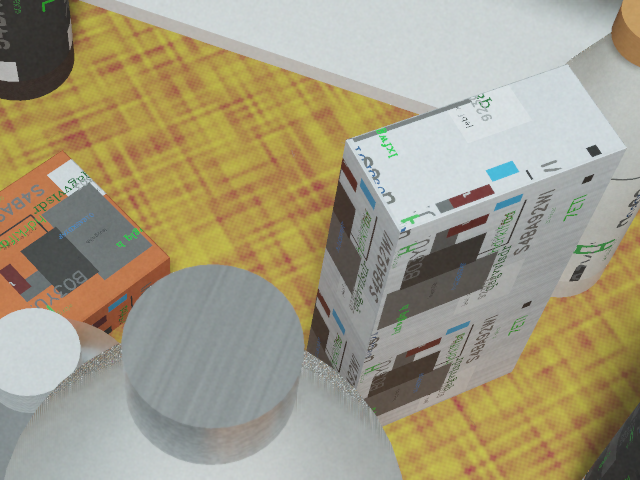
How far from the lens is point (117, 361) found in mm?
253

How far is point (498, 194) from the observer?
1.312 ft

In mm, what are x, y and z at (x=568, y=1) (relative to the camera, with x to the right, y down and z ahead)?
(130, -125, 666)

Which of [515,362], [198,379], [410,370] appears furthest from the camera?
[515,362]

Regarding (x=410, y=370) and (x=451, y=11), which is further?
(x=451, y=11)

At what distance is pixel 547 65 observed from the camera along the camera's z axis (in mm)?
642

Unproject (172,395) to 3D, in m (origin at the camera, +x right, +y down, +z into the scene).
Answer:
(-0.024, 0.025, 0.203)

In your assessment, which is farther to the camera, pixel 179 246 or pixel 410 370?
pixel 179 246

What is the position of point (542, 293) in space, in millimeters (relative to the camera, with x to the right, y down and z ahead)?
(86, 21, 493)

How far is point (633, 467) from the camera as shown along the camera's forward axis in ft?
1.391

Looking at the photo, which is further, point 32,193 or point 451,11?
point 451,11

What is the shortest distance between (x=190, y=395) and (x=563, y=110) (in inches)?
9.74

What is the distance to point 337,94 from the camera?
0.632m

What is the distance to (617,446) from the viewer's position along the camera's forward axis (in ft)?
1.464

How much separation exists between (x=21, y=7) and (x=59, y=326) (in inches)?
8.38

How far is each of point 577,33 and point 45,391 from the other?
14.88 inches

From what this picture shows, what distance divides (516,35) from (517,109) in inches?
9.58

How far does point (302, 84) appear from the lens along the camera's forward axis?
63.3 centimetres

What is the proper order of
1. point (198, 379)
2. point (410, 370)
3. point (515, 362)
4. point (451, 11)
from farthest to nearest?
1. point (451, 11)
2. point (515, 362)
3. point (410, 370)
4. point (198, 379)

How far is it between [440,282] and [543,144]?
0.200ft

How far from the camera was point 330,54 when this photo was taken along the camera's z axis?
632mm

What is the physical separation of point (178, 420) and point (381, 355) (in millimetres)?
272

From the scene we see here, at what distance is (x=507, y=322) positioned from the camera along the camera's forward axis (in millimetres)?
503
